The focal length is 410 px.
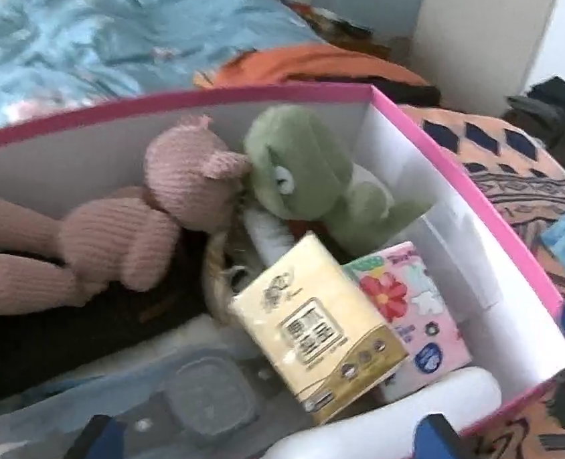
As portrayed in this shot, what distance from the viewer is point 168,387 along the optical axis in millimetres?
173

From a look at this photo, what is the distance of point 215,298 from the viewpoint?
233 mm

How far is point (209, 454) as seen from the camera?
0.164m

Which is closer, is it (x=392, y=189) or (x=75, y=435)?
(x=75, y=435)

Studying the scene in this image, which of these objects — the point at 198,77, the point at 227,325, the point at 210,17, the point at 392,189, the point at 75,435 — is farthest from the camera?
the point at 210,17

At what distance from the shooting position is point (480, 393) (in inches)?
6.75

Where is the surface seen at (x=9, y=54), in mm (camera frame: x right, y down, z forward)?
(-819, -591, 993)

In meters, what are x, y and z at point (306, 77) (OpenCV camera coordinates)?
(0.047, -0.300, 0.773)

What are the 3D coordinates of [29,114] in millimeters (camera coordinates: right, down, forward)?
(-442, -227, 622)

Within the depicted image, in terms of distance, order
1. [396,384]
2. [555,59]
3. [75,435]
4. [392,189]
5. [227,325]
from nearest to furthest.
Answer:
[75,435] < [396,384] < [227,325] < [392,189] < [555,59]

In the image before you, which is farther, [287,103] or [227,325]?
[287,103]

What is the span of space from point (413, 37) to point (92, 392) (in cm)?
264.2

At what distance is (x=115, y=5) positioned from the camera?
1.268 meters

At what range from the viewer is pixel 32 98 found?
0.670m

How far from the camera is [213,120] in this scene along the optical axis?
0.924ft

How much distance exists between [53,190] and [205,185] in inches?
4.89

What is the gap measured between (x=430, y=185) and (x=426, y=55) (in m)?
2.342

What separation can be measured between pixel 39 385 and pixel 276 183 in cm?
16.6

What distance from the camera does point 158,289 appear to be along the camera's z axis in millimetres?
242

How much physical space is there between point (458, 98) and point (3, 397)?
233.4 cm

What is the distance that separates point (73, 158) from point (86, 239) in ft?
0.241

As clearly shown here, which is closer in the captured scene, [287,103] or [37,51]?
[287,103]

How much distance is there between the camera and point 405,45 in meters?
2.304
